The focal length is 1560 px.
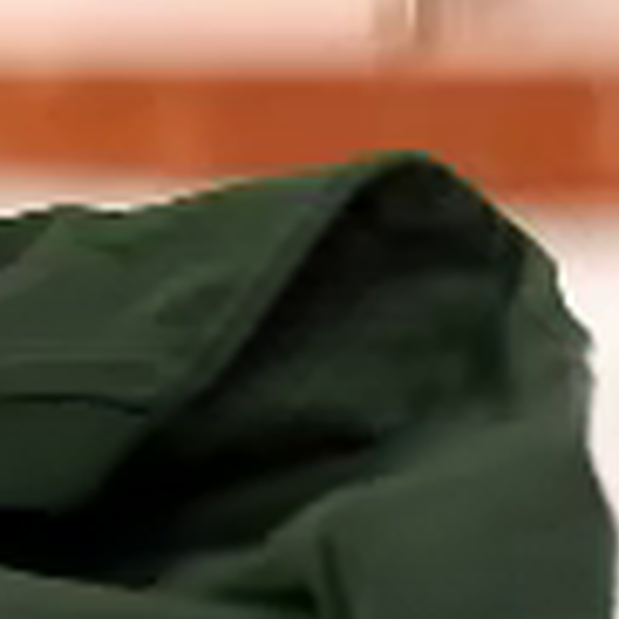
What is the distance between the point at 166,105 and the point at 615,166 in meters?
0.293

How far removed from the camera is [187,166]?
0.928 meters

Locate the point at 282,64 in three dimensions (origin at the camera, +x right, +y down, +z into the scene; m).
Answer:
(-0.016, -0.149, 0.959)

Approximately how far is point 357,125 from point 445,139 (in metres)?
0.057

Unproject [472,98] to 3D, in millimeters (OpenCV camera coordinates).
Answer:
(93, -120, 895)

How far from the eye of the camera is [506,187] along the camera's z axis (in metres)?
0.843

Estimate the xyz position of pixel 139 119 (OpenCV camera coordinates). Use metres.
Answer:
(-0.104, -0.117, 0.972)

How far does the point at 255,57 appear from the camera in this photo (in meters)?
0.971

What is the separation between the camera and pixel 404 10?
3.160 ft

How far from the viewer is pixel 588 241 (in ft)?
2.615

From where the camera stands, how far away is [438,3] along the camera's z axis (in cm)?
96.3

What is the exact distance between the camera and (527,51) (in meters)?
0.905

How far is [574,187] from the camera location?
2.708 feet

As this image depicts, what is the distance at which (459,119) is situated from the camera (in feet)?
2.910
